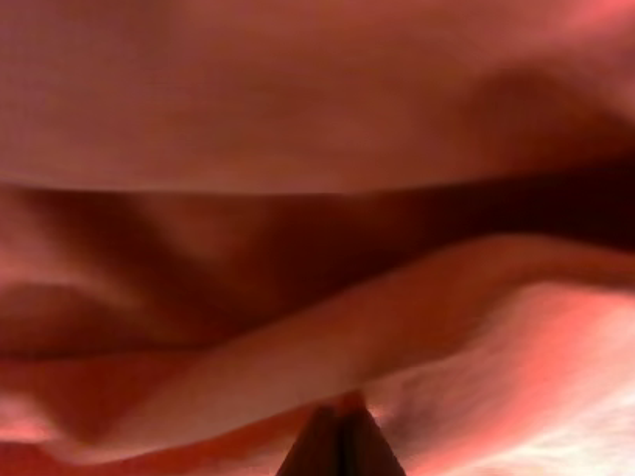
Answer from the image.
Input: For my depth test, please say which of the spot at <215, 66> and the spot at <111, 235> is the farther object.
Output: the spot at <111, 235>
Input: How far does the spot at <389, 245> lie from the point of view of this shot?
Output: 10.5 centimetres
Input: Judging from the image, how far is the spot at <251, 257> from the spot at <372, 403>?
Output: 3.9 centimetres
Input: How far is the spot at <372, 403> from where the picture was taken?
Output: 10.1 centimetres
Input: farther from camera: the spot at <73, 346> than the spot at <67, 173>? Answer yes or no.
Output: yes
Input: Where along the depth axis is the spot at <251, 257>, counting from the camera?
Output: 10.9 centimetres
